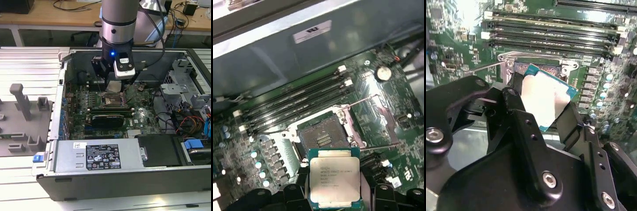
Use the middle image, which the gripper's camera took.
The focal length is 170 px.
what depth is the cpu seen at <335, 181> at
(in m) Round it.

Close to 0.14 m.

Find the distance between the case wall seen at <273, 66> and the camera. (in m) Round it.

0.17 m from the camera.

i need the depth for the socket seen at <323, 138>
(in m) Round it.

It's about 0.24 m away.

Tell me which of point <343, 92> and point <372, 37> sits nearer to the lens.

Point <372, 37> is closer.

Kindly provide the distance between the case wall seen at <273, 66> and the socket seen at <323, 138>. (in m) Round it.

About 0.12 m.

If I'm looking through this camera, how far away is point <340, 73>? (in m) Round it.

I'd say 0.24 m.

